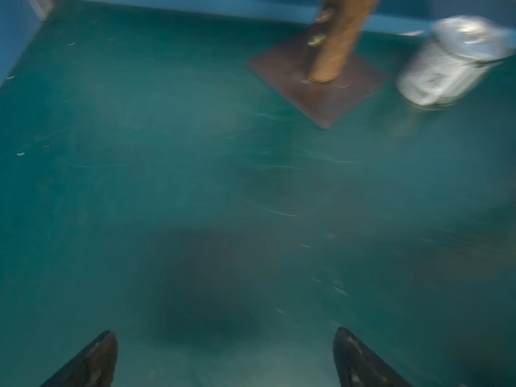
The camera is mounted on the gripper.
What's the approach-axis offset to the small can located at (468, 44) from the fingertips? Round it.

Around 0.21 meters.

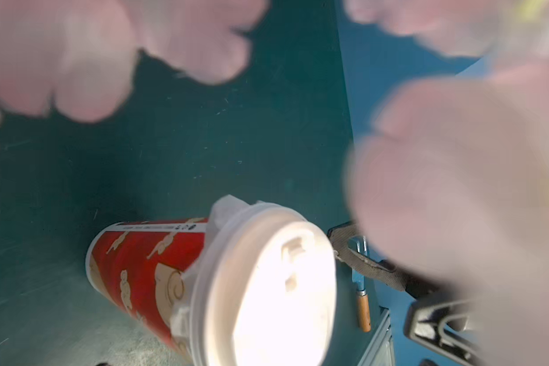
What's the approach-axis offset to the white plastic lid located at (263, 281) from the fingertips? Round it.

Around 0.03 meters.

